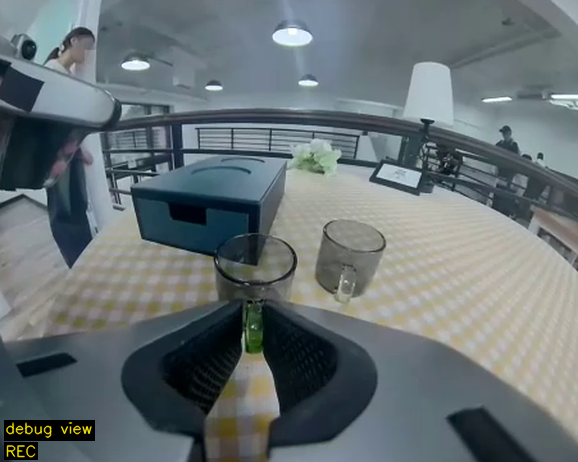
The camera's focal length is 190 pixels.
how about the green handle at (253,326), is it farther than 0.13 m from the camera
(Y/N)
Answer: N
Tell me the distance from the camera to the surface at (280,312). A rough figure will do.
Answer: 0.10 m
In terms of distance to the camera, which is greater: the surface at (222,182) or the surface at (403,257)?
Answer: The surface at (403,257)
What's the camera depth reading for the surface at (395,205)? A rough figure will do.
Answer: 0.43 m
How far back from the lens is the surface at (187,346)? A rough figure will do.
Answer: 0.06 m
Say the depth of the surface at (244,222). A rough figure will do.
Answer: 0.17 m
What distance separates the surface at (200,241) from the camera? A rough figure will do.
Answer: 0.19 m
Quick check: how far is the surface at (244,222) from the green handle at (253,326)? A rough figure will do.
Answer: 0.09 m
